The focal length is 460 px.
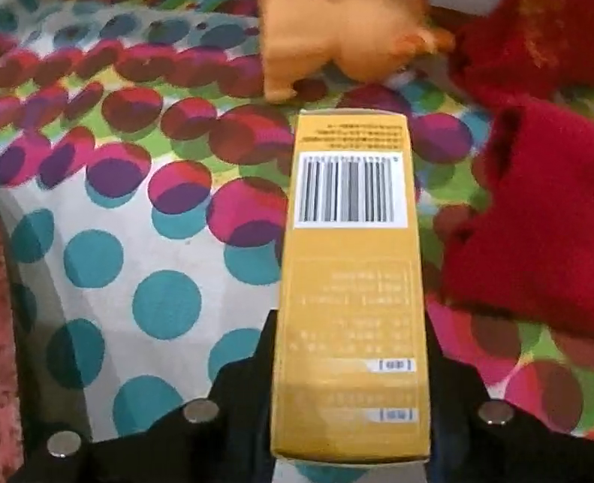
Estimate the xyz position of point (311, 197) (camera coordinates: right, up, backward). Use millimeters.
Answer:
(3, 10, -104)

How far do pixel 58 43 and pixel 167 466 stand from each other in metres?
0.259

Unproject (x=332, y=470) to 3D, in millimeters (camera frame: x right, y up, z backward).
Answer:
(9, -66, -121)

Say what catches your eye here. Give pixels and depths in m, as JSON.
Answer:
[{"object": "long yellow box", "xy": [351, 284], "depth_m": 0.093}, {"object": "orange toy pig", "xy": [340, 32], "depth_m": 0.166}, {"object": "dotted tablecloth", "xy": [145, 276], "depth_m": 0.157}]

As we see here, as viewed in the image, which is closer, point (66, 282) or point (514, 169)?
point (514, 169)

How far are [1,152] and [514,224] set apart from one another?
0.737 ft

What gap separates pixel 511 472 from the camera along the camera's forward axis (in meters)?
0.060

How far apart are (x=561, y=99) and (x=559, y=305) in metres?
0.120

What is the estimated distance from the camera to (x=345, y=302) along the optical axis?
0.091 m

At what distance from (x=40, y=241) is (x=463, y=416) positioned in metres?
0.163

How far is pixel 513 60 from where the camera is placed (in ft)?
0.511

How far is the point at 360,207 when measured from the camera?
0.101 meters

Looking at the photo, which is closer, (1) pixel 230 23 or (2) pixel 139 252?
(2) pixel 139 252

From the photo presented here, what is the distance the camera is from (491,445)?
0.070 m

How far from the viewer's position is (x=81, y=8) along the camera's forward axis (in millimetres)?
252

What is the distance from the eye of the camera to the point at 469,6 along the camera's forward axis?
217 millimetres

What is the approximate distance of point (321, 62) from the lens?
0.578ft
